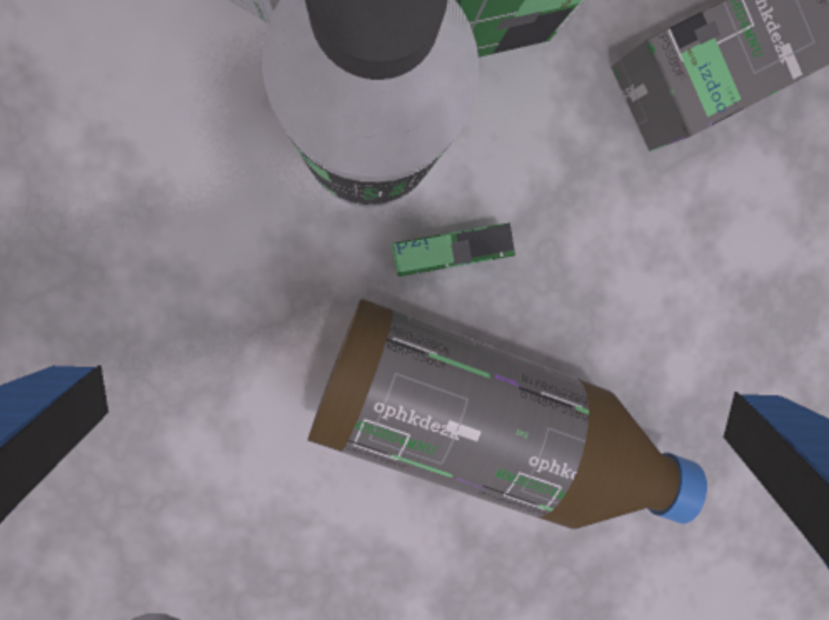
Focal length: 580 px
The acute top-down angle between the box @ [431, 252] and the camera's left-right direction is 10°.
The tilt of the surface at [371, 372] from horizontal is 16°.
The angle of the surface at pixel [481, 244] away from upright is 90°.
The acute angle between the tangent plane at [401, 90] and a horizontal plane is 61°.
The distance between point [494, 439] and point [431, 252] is 3 in.
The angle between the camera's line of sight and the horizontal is 83°.
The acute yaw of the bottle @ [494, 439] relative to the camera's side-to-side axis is 21°.
